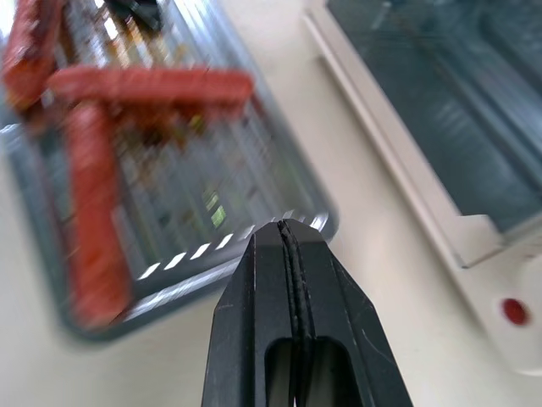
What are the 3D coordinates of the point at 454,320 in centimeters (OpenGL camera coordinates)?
(11.2, -7.0, -19.9)

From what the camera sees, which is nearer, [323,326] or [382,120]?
[323,326]

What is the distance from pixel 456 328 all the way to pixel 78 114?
23.9 centimetres

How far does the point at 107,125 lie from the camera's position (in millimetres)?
170

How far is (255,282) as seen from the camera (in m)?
0.066

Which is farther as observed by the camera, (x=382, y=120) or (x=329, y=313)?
(x=382, y=120)

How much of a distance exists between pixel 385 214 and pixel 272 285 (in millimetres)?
177

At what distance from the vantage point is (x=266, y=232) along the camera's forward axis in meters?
0.081

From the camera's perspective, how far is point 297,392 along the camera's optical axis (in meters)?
0.064

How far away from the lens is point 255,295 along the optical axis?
64 mm

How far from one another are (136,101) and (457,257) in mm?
196

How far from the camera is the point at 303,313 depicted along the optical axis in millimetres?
62

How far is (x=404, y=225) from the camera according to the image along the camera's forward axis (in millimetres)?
223

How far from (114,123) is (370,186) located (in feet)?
0.540

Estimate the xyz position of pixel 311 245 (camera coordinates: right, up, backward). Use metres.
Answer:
(0.010, -0.009, -0.076)

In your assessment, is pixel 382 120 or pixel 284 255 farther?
pixel 382 120

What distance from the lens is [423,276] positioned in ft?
0.688

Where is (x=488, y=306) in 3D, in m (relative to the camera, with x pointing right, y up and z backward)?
(0.115, -0.054, -0.173)

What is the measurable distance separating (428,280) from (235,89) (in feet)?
0.548

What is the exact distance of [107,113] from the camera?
173 millimetres

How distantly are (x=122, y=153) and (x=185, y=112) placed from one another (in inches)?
1.75
